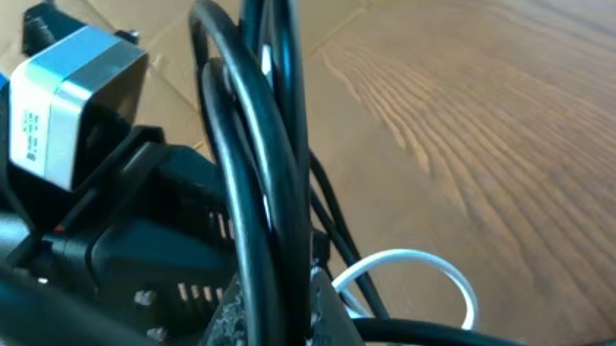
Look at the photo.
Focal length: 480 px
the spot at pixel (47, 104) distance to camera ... 5.5 in.
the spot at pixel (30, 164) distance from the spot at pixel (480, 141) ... 16.0 in.
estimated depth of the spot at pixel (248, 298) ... 3.0 in.
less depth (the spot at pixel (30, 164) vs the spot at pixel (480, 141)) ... The spot at pixel (30, 164).
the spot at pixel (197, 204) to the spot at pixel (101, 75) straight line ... 2.8 in.
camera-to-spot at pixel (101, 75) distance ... 5.7 in.
